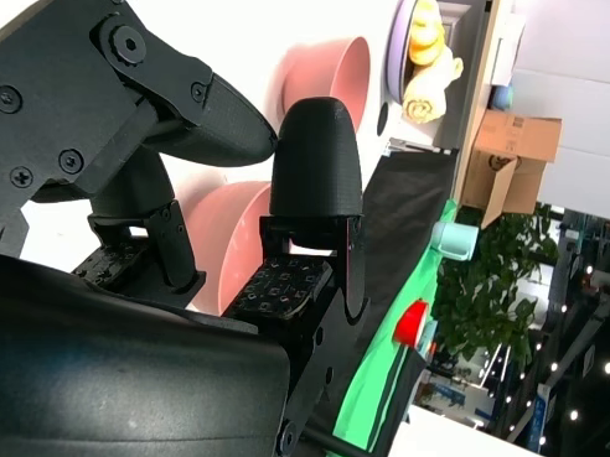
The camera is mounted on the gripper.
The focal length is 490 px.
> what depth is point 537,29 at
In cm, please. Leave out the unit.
184
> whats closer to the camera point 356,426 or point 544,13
point 356,426
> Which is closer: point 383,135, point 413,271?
point 383,135
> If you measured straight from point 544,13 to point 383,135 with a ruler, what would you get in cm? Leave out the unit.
136
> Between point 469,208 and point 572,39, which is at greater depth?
point 469,208
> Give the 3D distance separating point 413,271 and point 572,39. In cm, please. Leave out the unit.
138
